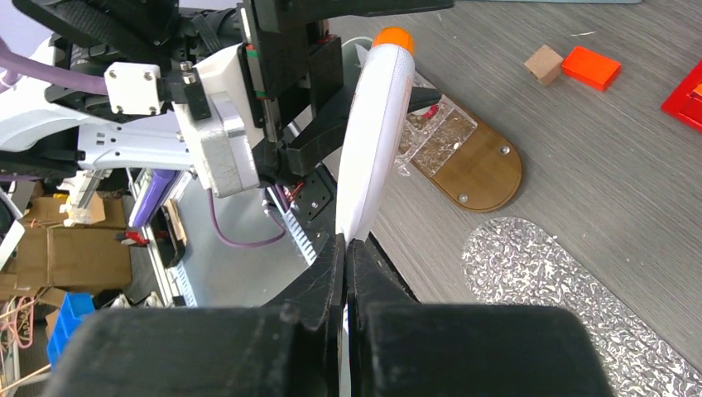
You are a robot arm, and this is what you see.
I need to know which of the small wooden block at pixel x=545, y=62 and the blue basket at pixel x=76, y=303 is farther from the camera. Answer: That's the blue basket.
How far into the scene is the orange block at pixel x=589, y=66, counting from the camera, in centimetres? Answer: That's 38.7 cm.
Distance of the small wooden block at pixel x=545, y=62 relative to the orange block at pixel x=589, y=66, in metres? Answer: Around 0.044 m.
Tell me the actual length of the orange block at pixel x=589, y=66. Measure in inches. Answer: About 2.1 in, I think.
